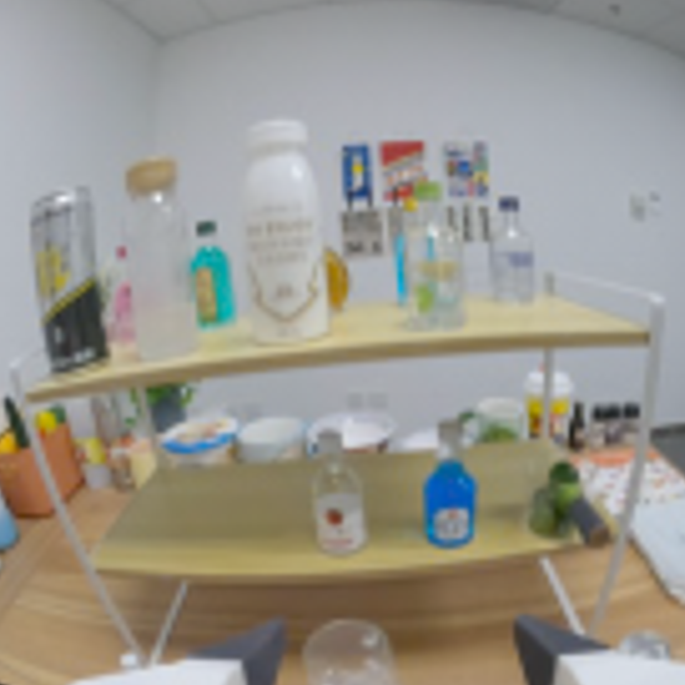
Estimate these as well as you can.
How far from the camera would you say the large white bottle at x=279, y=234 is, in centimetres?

26.4 cm.

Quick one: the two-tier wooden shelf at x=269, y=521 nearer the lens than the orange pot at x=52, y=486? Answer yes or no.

No.

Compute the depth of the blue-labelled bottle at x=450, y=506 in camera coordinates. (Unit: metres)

0.298 m.

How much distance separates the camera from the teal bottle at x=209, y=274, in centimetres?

38.6 cm.

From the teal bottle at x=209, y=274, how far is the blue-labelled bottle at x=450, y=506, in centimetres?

28.4 cm.

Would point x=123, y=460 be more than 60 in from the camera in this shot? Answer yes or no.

No.

